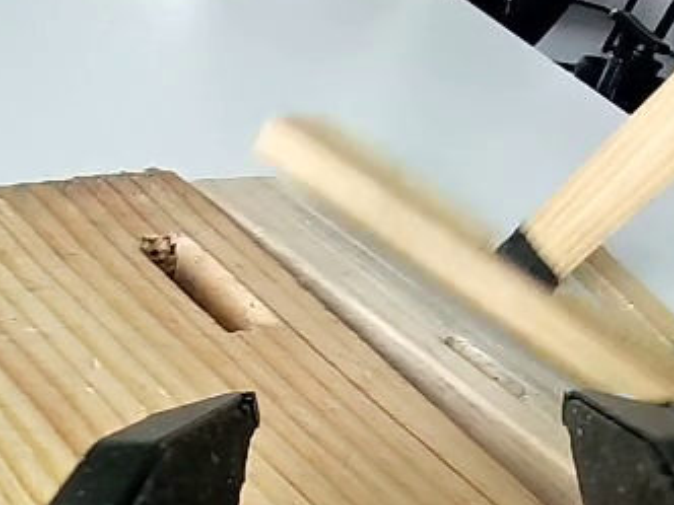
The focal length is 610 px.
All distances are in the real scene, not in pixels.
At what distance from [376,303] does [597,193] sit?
0.308 feet

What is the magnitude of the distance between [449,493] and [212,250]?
0.318 feet

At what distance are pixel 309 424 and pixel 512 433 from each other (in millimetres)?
64

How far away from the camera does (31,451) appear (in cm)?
11.7

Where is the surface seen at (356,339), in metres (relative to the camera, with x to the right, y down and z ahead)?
(0.006, 0.025, 0.174)

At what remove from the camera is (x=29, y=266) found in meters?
0.156

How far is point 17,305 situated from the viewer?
14.5 cm

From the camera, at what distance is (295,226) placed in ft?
0.716

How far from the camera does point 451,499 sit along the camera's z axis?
13.4 cm

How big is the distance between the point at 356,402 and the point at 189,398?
0.041m

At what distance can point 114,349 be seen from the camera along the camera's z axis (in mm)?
143

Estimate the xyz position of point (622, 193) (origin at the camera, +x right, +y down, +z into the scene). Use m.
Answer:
(0.102, -0.021, 0.219)

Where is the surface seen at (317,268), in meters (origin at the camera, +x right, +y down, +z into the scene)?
(-0.006, 0.006, 0.200)

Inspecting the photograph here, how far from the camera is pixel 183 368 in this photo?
14.4cm

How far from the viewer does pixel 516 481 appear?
5.74 inches

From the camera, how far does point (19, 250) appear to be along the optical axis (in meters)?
0.159

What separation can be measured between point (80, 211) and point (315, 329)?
0.232ft

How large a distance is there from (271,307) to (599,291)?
0.585 feet
